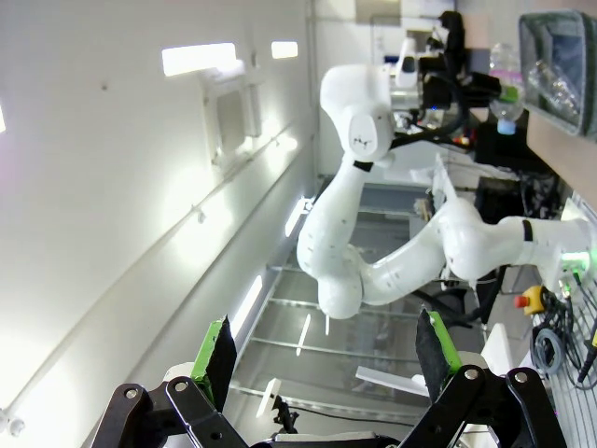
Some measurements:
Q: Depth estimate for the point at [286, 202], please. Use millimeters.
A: Somewhere near 4354 millimeters.
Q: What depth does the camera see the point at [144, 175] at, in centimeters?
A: The point at [144, 175] sits about 179.8 centimeters away.
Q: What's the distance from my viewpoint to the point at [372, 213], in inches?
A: 209.6 inches, roughly.
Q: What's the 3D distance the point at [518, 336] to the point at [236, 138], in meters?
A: About 2.893 meters apart.
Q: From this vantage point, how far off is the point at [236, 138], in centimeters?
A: Around 285.9 centimeters.
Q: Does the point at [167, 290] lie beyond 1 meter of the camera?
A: Yes.
